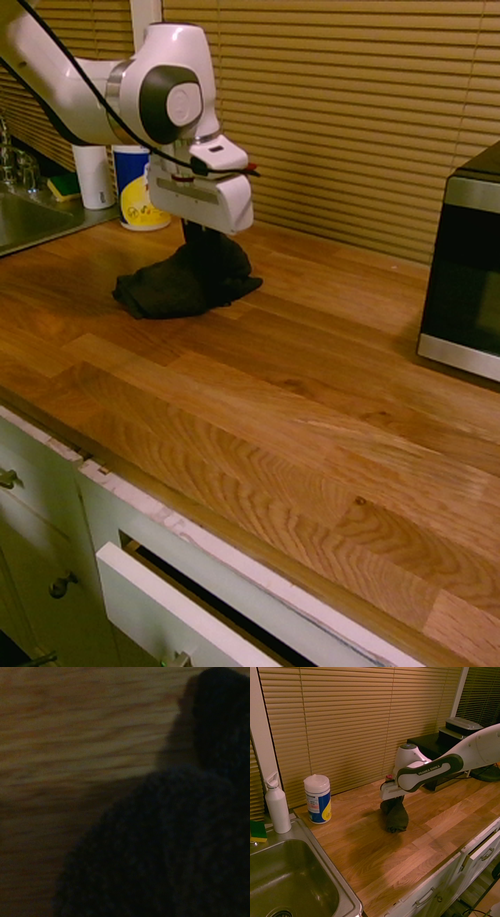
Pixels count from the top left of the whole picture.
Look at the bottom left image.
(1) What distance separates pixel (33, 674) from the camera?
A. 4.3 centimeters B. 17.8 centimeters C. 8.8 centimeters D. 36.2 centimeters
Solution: B
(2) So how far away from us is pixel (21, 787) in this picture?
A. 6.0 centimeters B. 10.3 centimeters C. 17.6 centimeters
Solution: C
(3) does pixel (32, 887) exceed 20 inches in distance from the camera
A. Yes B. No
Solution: B
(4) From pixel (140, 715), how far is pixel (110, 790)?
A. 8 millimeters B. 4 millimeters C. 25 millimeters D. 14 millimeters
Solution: C
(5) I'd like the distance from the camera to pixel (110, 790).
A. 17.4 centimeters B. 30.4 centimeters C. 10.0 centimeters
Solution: A
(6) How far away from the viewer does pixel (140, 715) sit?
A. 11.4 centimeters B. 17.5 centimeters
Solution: B
